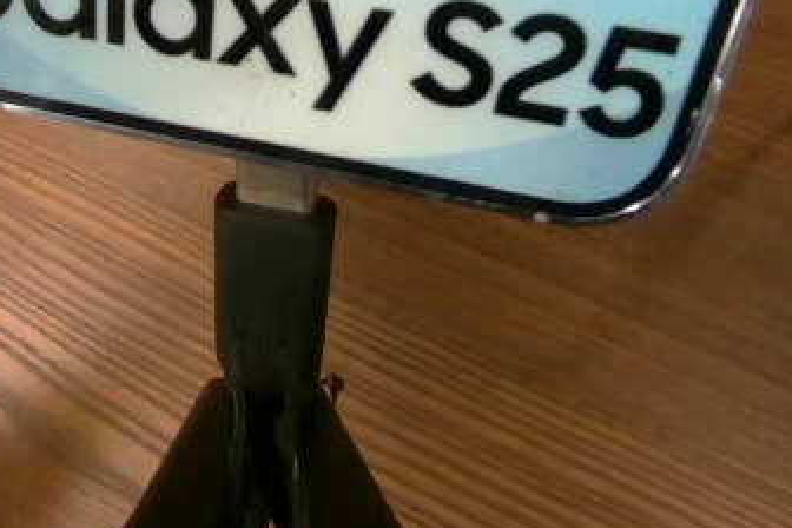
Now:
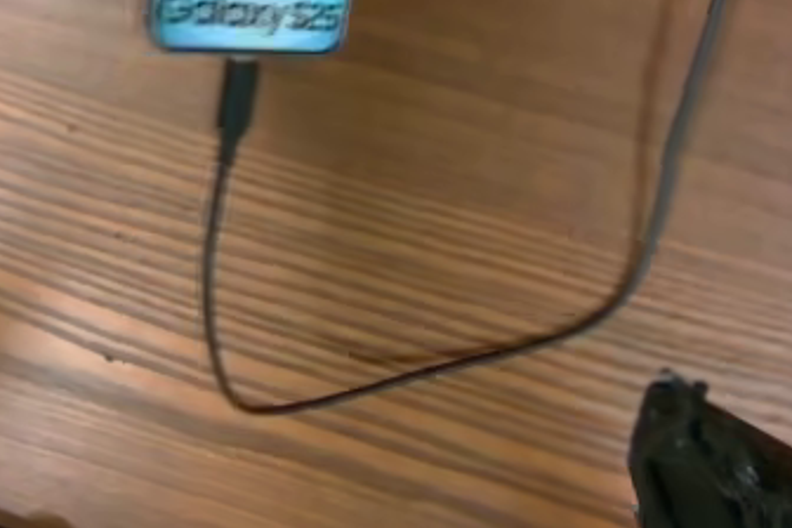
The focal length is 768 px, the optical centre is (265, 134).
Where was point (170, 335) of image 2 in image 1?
hidden
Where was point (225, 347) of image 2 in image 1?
hidden
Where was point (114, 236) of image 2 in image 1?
hidden
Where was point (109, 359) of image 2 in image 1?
hidden
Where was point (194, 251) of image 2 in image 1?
hidden
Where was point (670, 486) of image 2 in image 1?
on the gripper
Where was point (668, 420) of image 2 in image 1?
on the gripper
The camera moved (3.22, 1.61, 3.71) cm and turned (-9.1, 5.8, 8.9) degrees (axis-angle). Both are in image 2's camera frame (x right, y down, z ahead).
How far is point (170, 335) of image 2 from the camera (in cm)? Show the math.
Same point in image 1: hidden, so can't triangulate
Estimated depth ~ 35.8 cm
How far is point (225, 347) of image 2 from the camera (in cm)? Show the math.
Same point in image 1: hidden, so can't triangulate
Estimated depth ~ 35.4 cm
